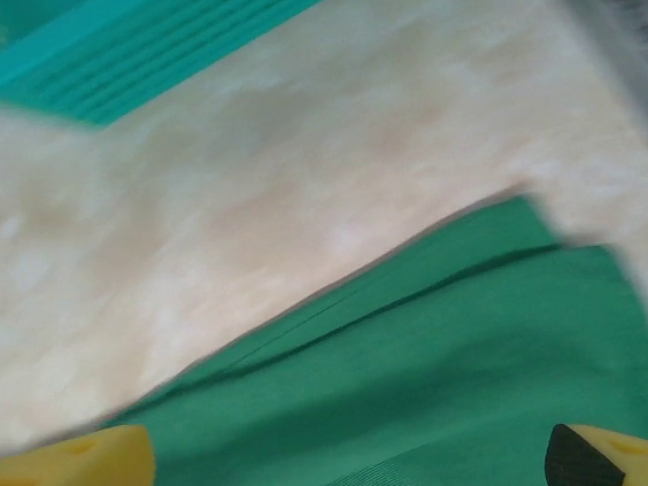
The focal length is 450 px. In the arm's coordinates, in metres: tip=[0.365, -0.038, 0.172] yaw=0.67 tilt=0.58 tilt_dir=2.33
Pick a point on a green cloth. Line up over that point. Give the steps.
Green cloth: at (385, 416)
Where the gripper would land: (367, 377)
Gap right in the picture ≈ 0.010 m
Gap up in the picture ≈ -0.022 m
Picture right, in the arm's axes = (cos(yaw), sin(yaw)) = (cos(0.67), sin(0.67)) = (0.784, 0.621)
Picture up, in the arm's axes = (-sin(yaw), cos(yaw)) = (-0.621, 0.784)
Move = gap right × picture right + gap up × picture up = 0.010 × (0.784, 0.621) + (-0.022) × (-0.621, 0.784) = (0.022, -0.011) m
Goal = tip + move = (0.365, -0.038) + (0.022, -0.011) = (0.387, -0.049) m
Distance to move = √(0.022² + (-0.011)²) = 0.025 m
Already lined up (within 0.02 m)? 0.025 ≥ 0.02, so no
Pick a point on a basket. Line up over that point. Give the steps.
Basket: at (81, 59)
Where the gripper would land: (367, 377)
Gap right in the picture ≈ -0.133 m
Gap up in the picture ≈ 0.154 m
Picture right, in the arm's axes = (cos(yaw), sin(yaw)) = (cos(0.67), sin(0.67)) = (0.784, 0.621)
Picture up, in the arm's axes = (-sin(yaw), cos(yaw)) = (-0.621, 0.784)
Move = gap right × picture right + gap up × picture up = -0.133 × (0.784, 0.621) + 0.154 × (-0.621, 0.784) = (-0.200, 0.038) m
Goal = tip + move = (0.365, -0.038) + (-0.200, 0.038) = (0.165, 0.000) m
Distance to move = √((-0.200)² + 0.038²) = 0.204 m
Already lined up (within 0.02 m)? 0.204 ≥ 0.02, so no
